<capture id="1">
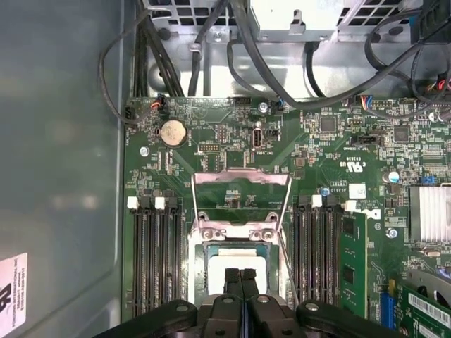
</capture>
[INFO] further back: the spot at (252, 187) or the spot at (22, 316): The spot at (252, 187).
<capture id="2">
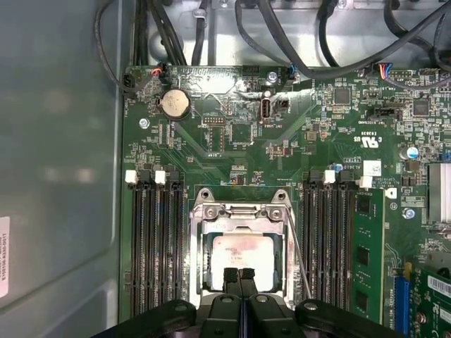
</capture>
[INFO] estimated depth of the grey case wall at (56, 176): 136 mm.
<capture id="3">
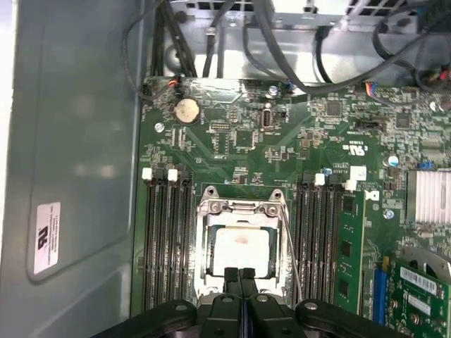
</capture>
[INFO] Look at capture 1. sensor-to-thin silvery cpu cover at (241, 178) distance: 223 mm.
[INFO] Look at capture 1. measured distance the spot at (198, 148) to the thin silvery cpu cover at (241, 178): 41 mm.
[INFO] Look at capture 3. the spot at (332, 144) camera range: 233 mm.
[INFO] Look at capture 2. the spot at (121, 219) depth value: 207 mm.
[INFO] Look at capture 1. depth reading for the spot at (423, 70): 230 mm.
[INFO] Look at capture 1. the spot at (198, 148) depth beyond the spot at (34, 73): 101 mm.
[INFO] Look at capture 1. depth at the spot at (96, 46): 180 mm.
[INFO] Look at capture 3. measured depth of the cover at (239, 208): 228 mm.
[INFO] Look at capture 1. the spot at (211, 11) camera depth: 214 mm.
